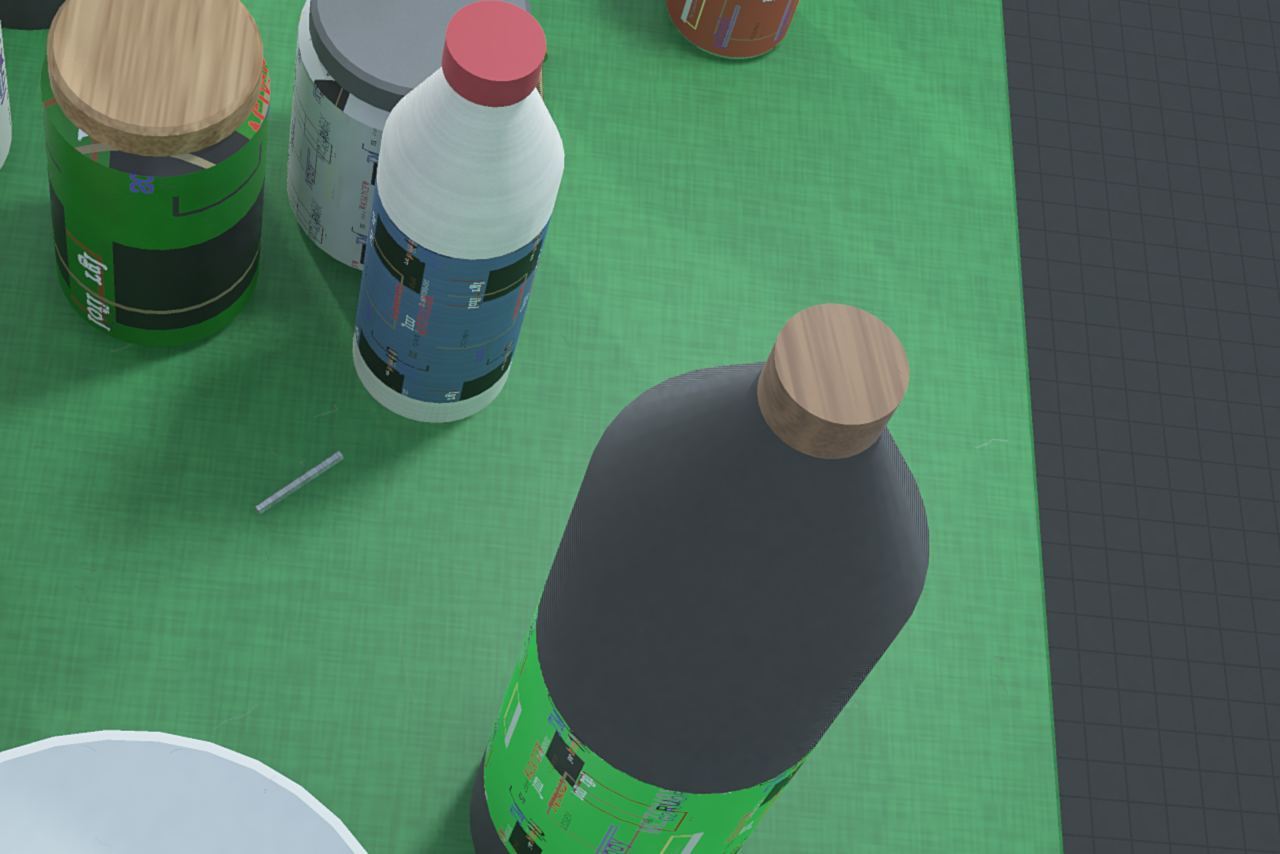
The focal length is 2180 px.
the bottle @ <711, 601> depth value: 0.505 meters.
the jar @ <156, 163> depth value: 0.691 meters.
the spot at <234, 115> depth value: 0.690 meters.
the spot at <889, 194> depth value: 0.886 meters.
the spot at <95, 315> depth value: 0.775 meters.
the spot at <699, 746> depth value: 0.553 meters.
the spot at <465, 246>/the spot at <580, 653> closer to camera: The spot at <580, 653>.
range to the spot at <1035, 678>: 0.794 meters.
